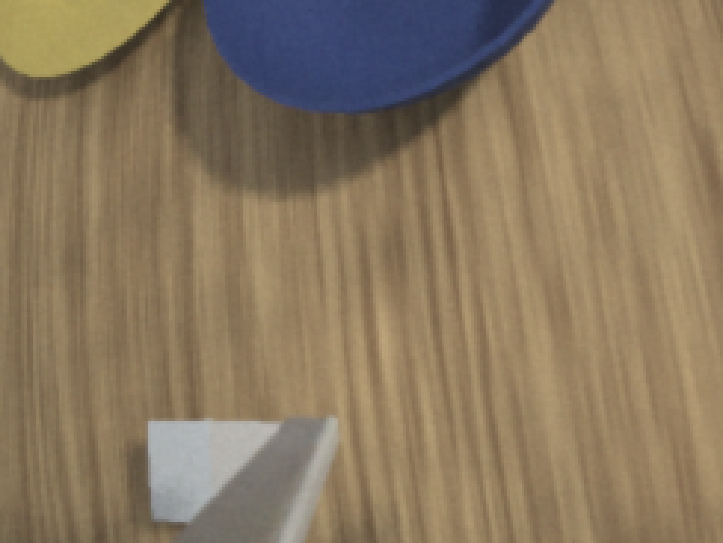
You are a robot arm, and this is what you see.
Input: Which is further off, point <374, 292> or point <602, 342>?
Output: Point <374, 292>
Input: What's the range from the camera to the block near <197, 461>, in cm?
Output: 24.8 cm
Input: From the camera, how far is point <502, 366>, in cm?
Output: 24.9 cm
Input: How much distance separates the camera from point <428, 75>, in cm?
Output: 26.7 cm
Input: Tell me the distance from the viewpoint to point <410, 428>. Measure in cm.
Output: 26.1 cm
